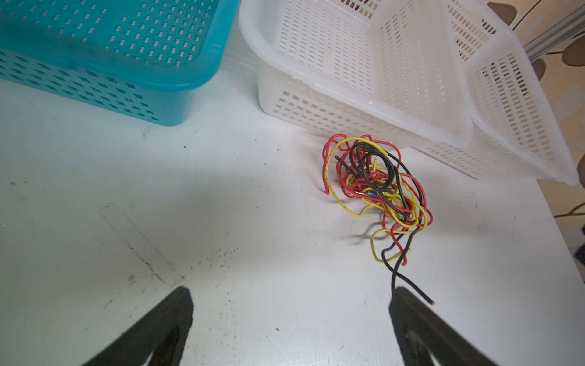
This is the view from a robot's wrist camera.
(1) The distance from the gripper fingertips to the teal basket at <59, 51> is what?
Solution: Measured at the fingertips, my distance to the teal basket at <59, 51> is 0.154 metres.
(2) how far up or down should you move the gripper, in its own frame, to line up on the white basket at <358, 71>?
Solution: Aligning the fingers with the white basket at <358, 71>, as seen in the wrist camera, takes a vertical move of 0.090 metres up.
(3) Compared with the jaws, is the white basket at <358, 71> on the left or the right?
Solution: Horizontally, the white basket at <358, 71> is offset from the gripper to the right.
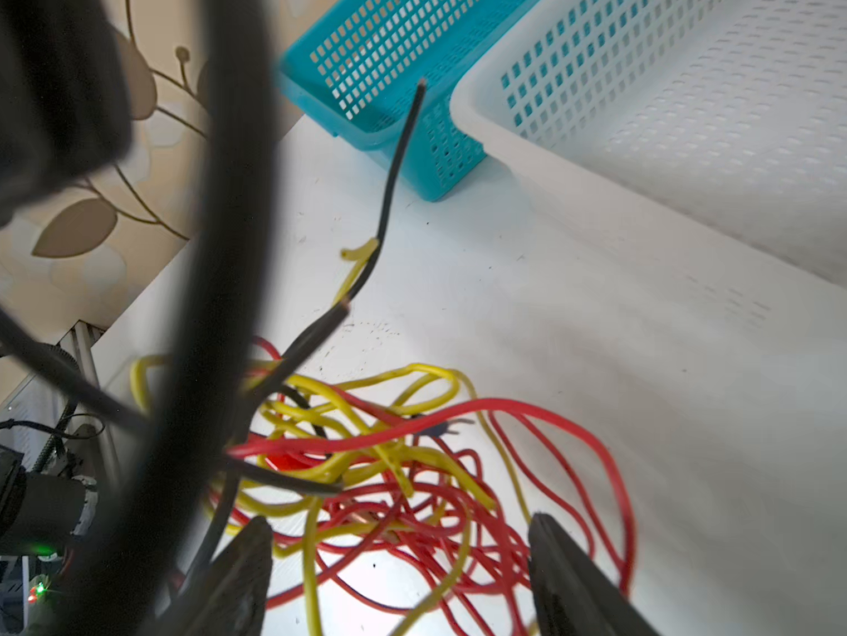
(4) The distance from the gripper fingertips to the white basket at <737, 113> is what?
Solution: Measured at the fingertips, my distance to the white basket is 0.357 metres.
